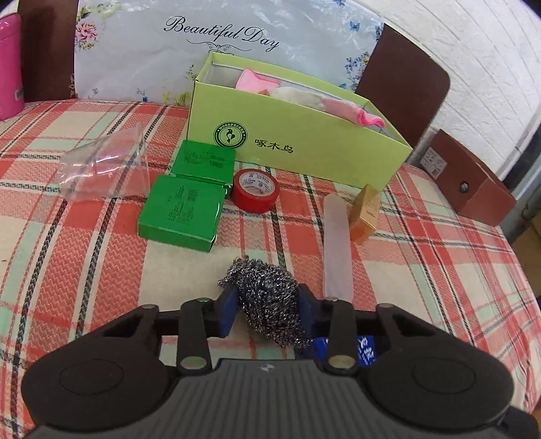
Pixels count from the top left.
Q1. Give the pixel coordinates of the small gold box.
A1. (365, 213)

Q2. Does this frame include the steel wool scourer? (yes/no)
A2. Yes

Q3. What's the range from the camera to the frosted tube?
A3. About 23.7 cm

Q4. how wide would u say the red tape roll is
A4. About 4.4 cm

